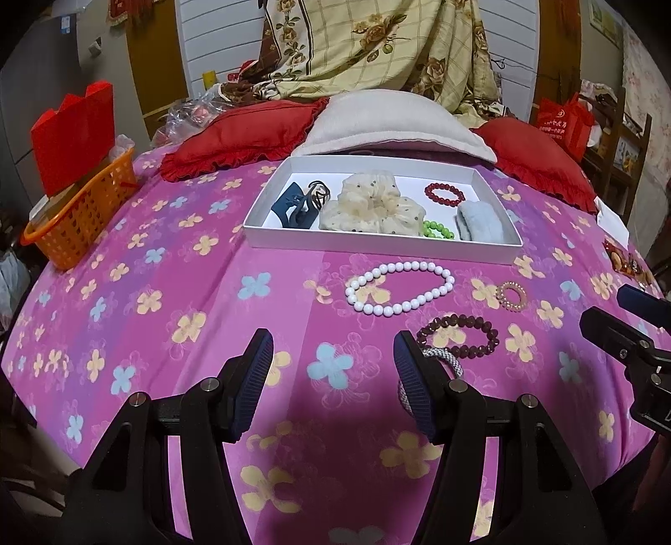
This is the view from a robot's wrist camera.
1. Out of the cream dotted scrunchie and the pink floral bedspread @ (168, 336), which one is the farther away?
The cream dotted scrunchie
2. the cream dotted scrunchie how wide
About 11.3 cm
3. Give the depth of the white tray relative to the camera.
About 27.8 cm
